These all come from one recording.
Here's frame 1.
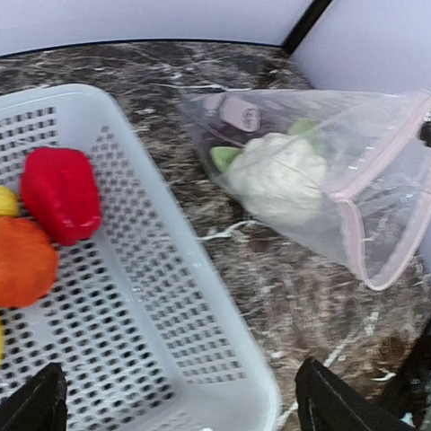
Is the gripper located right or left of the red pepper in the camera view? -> right
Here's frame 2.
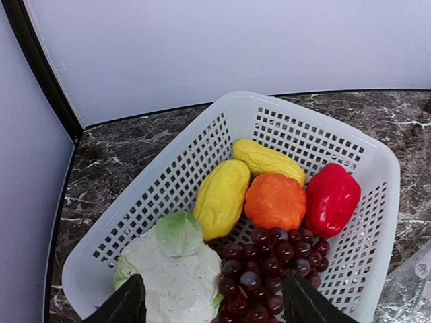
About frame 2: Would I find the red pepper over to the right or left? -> right
